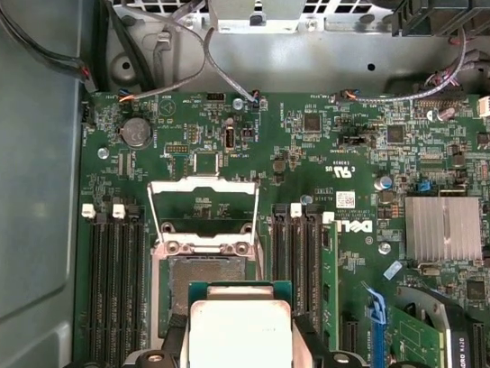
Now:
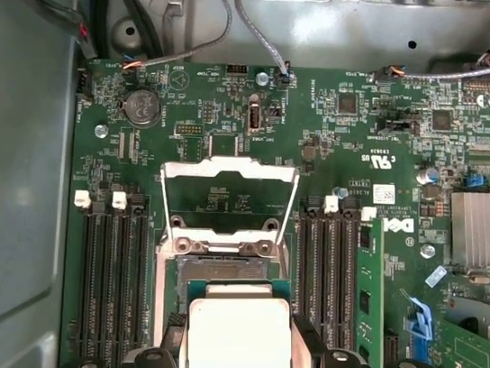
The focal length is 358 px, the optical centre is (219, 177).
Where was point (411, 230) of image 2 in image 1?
[370, 230]
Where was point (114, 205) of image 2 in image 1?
[114, 215]
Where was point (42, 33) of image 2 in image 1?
[52, 78]
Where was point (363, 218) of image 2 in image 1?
[324, 221]
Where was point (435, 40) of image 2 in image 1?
[391, 62]
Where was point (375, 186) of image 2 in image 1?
[337, 193]
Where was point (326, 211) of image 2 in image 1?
[292, 216]
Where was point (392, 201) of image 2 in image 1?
[352, 206]
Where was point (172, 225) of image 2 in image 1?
[163, 231]
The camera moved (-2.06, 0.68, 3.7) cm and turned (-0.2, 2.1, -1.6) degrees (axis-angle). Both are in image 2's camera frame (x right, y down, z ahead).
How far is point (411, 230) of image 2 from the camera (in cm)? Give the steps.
Match in image 1: (370, 230)
Lens distortion: small
With the camera's turn undone = (370, 230) rotated by (0.2, -2.1, 1.6) degrees = (353, 232)
Shift in x = 353 - 411 = -58 px
Pixels from centre = 353 - 219 = 134 px
Depth = (focal length * move right - pixels from centre * move ahead) / shift = (358 * (-2.06) - 134 * 3.7) / (-58) = (-737.48 - 495.8) / (-58) = -1233.28 / (-58) = 21.3 cm
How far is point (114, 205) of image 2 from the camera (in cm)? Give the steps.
Match in image 1: (114, 215)
Lens distortion: small
With the camera's turn undone = (114, 215) rotated by (0.2, -2.1, 1.6) degrees = (99, 211)
Shift in x = 99 - 114 = -15 px
Pixels from centre = 99 - 219 = -120 px
Depth = (focal length * move right - pixels from centre * move ahead) / shift = (358 * (-2.06) - (-120) * 3.7) / (-15) = (-737.48 - (-444)) / (-15) = -293.48 / (-15) = 19.6 cm
